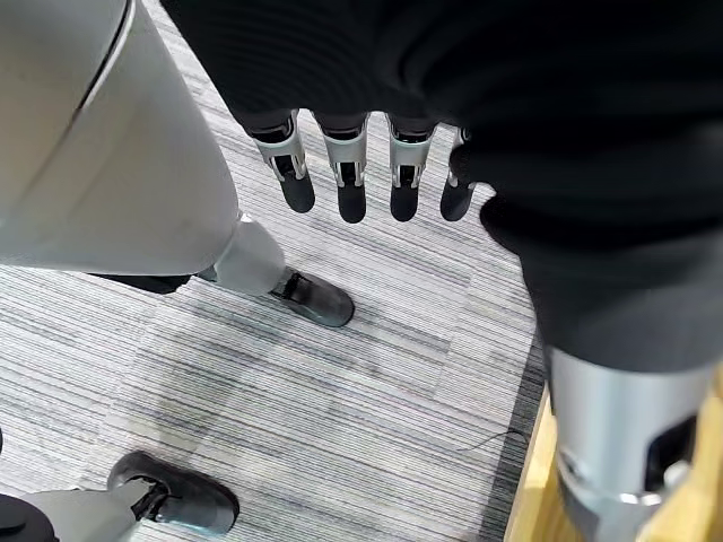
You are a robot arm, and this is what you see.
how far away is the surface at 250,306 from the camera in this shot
Approx. 55.2 centimetres.
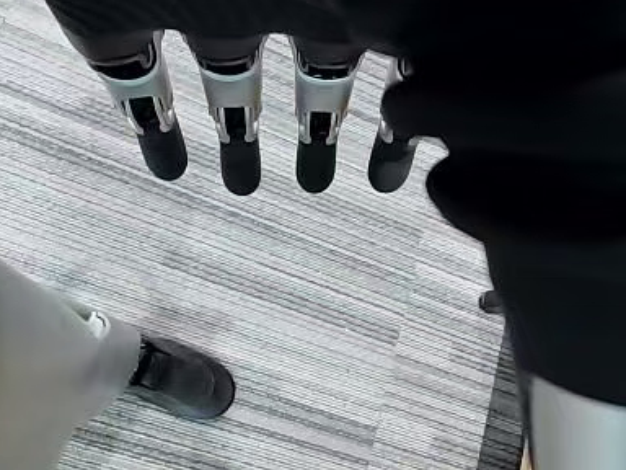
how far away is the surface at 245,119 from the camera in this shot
Approx. 18.0 centimetres.
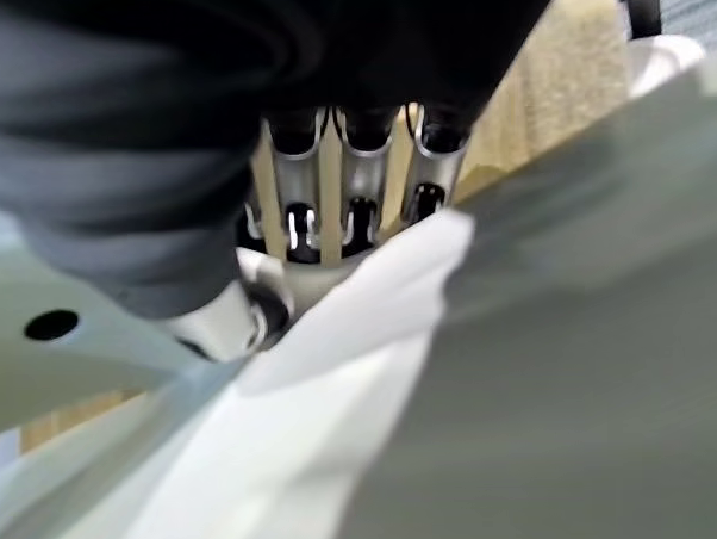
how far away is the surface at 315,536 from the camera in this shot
Approx. 7.0 centimetres.
